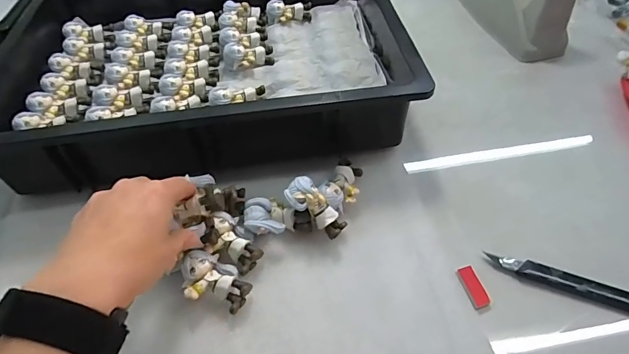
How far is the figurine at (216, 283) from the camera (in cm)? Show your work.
Opposite edges: (178, 265), (246, 299)
Physical size ≈ 6.3 cm
Size in pixels = √((246 - 178)² + (299 - 265)²) = 76 px
Focal length ≈ 410 px
Depth = focal length · physical size / size in pixels = 410 · 6.3 / 76 = 34.0 cm
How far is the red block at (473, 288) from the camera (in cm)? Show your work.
Opposite edges: (462, 267), (484, 309)
Physical size ≈ 4.0 cm
Size in pixels = √((484 - 462)² + (309 - 267)²) = 47 px
Depth = focal length · physical size / size in pixels = 410 · 4.0 / 47 = 34.9 cm
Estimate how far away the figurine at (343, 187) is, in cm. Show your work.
Opposite edges: (361, 169), (329, 205)
Physical size ≈ 4.8 cm
Size in pixels = √((361 - 329)² + (205 - 169)²) = 48 px
Depth = focal length · physical size / size in pixels = 410 · 4.8 / 48 = 41.0 cm
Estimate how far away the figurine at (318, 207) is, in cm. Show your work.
Opposite edges: (290, 184), (336, 237)
Physical size ≈ 6.3 cm
Size in pixels = √((336 - 290)² + (237 - 184)²) = 70 px
Depth = focal length · physical size / size in pixels = 410 · 6.3 / 70 = 36.9 cm
